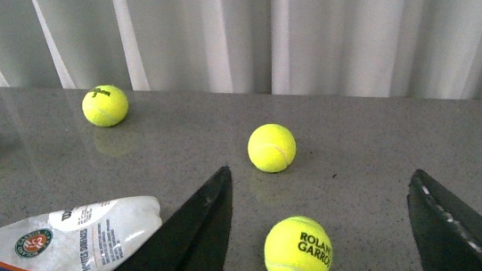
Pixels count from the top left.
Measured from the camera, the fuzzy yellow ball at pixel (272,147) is 46.9 centimeters away.
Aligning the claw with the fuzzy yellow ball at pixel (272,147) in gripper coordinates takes 2.7 centimeters to the left and 22.2 centimeters down.
